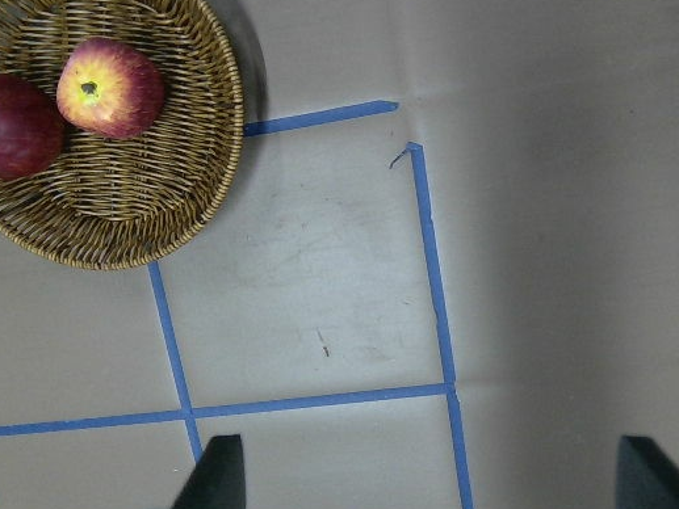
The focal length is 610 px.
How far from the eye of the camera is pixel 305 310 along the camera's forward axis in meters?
0.51

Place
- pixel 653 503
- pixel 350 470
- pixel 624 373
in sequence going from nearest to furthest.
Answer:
pixel 653 503 → pixel 624 373 → pixel 350 470

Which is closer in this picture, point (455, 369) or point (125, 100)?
point (125, 100)

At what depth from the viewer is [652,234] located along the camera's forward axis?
44.9 centimetres

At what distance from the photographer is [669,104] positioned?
1.410ft

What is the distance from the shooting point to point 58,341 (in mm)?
553

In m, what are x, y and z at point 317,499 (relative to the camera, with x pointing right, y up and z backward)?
(-0.020, -0.218, -0.543)

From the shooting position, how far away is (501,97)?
17.65 inches

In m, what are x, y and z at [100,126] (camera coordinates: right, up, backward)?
(-0.168, 0.090, -0.438)

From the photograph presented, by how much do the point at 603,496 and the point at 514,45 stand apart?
37.2 cm

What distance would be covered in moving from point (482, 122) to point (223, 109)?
0.641ft

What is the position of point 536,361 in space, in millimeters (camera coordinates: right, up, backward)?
(159, -86, -484)

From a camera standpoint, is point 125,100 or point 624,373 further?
point 624,373

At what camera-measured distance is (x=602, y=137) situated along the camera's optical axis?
17.39 inches

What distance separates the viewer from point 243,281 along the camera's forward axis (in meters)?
0.51

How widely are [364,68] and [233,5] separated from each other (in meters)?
0.11

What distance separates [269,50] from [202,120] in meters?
0.07

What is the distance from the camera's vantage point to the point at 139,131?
18.13 inches

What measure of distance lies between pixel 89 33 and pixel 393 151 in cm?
25.5

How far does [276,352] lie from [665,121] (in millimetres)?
352

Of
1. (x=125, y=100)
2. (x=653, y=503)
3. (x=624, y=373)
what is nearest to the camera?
(x=653, y=503)

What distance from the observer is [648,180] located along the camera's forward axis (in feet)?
1.45
